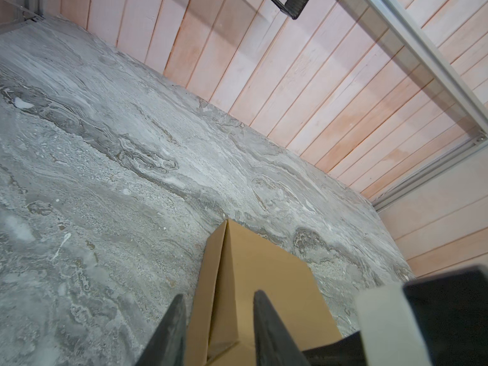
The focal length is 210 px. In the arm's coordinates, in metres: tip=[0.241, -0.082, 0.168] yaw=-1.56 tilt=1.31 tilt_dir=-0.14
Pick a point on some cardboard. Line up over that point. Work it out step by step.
Cardboard: pixel (247, 265)
Going straight down, the gripper lands at: (127, 365)
Offset right in the picture ≈ 0.094 m
Offset up in the picture ≈ 0.080 m
Picture right, in the arm's axes = (cos(yaw), sin(yaw)) = (cos(-1.56), sin(-1.56)) = (0.011, -1.000)
Picture up, in the arm's axes = (-sin(yaw), cos(yaw)) = (1.000, 0.011)
Move = offset right × picture right + offset up × picture up = 0.094 × (0.011, -1.000) + 0.080 × (1.000, 0.011) = (0.081, -0.093) m
Target = tip + move = (0.241, -0.082) + (0.081, -0.093) = (0.322, -0.175) m
Distance to move = √(0.081² + (-0.093)²) = 0.123 m
Lined up to begin with (within 0.02 m)? 0.123 ≥ 0.02, so no
